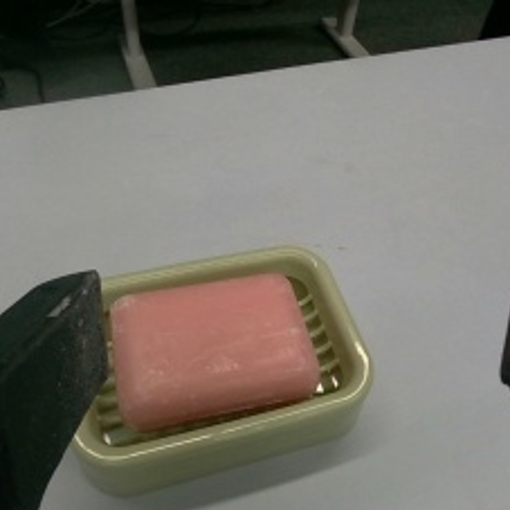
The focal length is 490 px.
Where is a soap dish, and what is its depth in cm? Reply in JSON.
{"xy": [135, 461], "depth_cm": 17.3}
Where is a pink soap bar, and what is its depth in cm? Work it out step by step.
Location: (214, 353)
Edge pixels: (198, 286), (224, 413)
Span in pixels = √((224 − 198)² + (413 − 286)²) = 130 px
Real span ≈ 5.2 cm
Distance from the camera = focal length × real span ÷ span in pixels = 490 × 5.2 ÷ 130 = 19.6 cm
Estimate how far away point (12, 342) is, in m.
0.07
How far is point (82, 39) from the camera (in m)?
1.60
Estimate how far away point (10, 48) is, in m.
1.54
